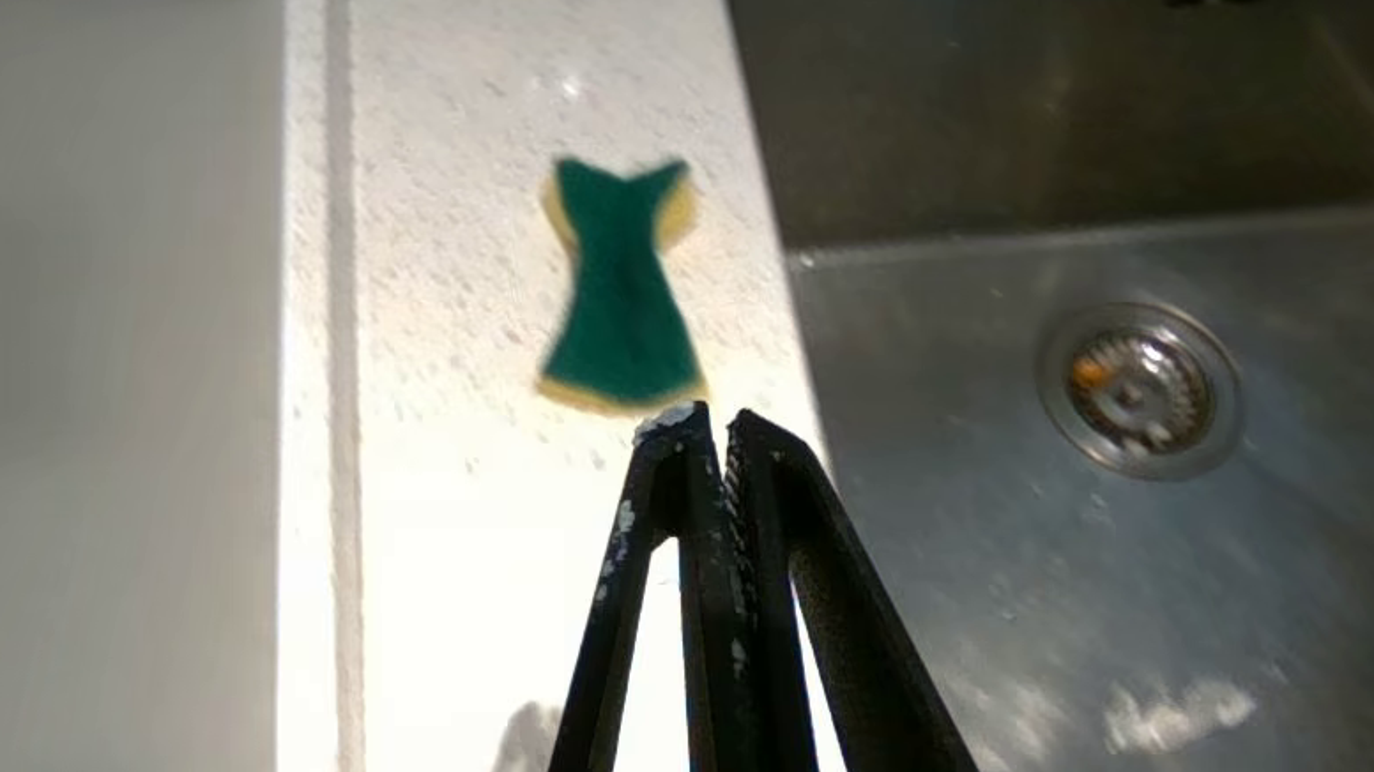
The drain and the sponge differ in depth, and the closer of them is the sponge.
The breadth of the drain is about 0.113 m.
